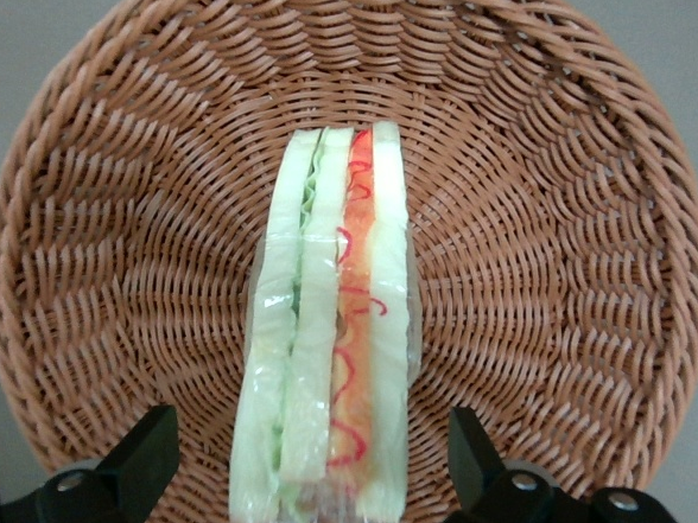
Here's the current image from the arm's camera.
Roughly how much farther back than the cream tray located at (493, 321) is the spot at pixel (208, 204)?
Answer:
Not in this picture.
The basket located at (562, 214) — depth?
Answer:
0.216 meters.
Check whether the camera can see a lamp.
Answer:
No.
